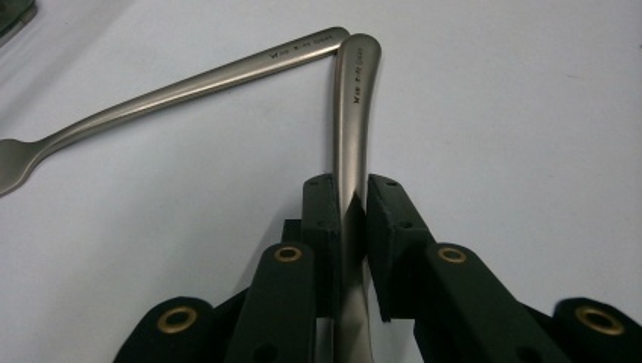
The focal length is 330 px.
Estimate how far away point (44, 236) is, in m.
0.108
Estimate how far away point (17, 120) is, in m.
0.126
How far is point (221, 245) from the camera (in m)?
0.109
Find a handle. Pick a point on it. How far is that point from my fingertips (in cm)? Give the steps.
Where the fingertips would meet: at (349, 203), depth ≈ 11.4 cm
Handle: at (315, 46), depth ≈ 14.2 cm
Ahead = object depth - fingertip depth = 14.2 - 11.4 = 2.8 cm
Right of the fingertips ≈ -1.2 cm
Down from the fingertips ≈ -6.6 cm
Distance = √(ahead² + right² + down²) = √(2.8² + (-1.2)² + (-6.6)²) = 7.3 cm
